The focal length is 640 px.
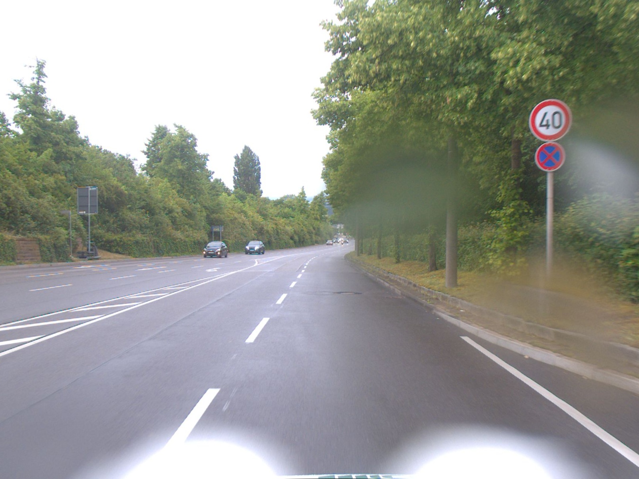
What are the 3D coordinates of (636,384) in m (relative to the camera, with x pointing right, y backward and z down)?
(3.15, -6.34, 1.38)

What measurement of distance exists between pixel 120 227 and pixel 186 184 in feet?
79.6

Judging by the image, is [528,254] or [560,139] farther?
[528,254]

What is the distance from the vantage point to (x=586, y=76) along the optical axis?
35.6ft

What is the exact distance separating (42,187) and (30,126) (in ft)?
18.0

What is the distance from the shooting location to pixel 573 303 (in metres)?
10.3

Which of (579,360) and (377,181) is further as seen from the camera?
(377,181)

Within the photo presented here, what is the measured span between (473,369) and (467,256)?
12.2m

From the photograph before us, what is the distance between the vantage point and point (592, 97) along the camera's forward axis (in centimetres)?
1146

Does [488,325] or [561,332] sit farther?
[488,325]

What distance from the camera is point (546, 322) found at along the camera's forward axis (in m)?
9.30

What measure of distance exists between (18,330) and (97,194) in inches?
1239

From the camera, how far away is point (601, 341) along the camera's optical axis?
7.69m

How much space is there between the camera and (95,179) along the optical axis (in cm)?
4939

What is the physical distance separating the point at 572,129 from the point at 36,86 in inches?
1566

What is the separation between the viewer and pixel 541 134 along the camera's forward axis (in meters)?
9.65

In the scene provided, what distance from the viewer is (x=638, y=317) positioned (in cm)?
849

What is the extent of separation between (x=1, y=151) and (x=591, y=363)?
32.6m

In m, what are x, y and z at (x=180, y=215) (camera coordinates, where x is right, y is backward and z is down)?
(-13.30, -62.04, -2.15)

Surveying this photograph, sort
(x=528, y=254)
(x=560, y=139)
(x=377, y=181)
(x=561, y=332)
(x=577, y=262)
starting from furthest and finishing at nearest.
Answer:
(x=377, y=181) → (x=528, y=254) → (x=577, y=262) → (x=560, y=139) → (x=561, y=332)

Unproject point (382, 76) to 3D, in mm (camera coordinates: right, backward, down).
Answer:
(1155, -11809, -2856)

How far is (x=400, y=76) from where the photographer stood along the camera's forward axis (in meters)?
11.7

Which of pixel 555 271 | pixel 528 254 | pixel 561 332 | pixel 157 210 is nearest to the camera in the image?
pixel 561 332
